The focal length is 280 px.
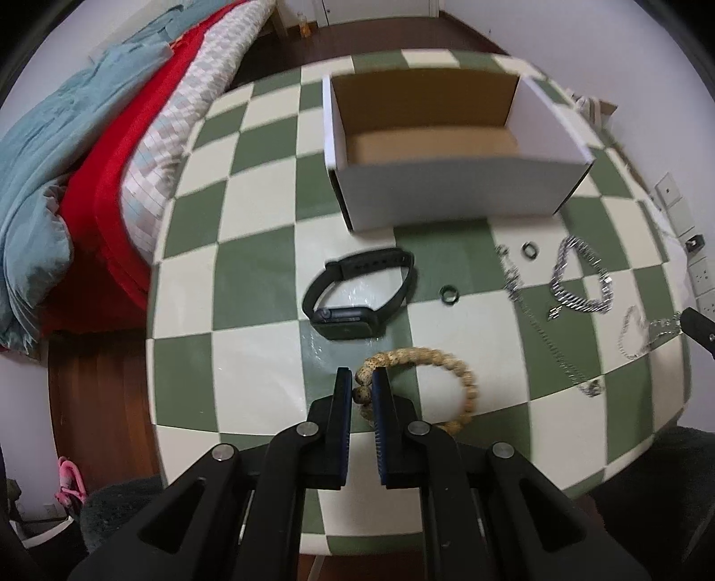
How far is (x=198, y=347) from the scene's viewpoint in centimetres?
19.4

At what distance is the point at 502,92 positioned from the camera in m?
0.175

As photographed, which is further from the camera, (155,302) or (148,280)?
(148,280)

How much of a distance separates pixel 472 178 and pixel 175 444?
0.304m

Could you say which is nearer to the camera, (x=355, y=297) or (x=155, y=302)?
(x=355, y=297)

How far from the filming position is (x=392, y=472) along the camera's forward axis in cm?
6.6

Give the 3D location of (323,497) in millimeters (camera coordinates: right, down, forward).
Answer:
(-25, 134, 154)

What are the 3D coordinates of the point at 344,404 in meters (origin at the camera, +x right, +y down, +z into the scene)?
(-0.006, 0.037, 0.094)

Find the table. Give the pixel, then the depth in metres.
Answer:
[268, 223], 0.215 metres

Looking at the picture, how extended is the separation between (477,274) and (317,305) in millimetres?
115

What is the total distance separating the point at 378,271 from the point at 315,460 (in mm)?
140

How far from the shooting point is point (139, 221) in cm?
26.7

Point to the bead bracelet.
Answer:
[446, 358]

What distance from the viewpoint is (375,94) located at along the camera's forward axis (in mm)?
188

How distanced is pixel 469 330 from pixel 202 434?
0.713ft

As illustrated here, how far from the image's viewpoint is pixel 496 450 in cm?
6.6

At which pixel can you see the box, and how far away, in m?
(456,196), 0.165 m

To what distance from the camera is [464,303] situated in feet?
0.583

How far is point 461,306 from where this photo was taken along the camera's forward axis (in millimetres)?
177

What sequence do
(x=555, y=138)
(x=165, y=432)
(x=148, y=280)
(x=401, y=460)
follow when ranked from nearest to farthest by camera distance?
(x=401, y=460)
(x=555, y=138)
(x=165, y=432)
(x=148, y=280)
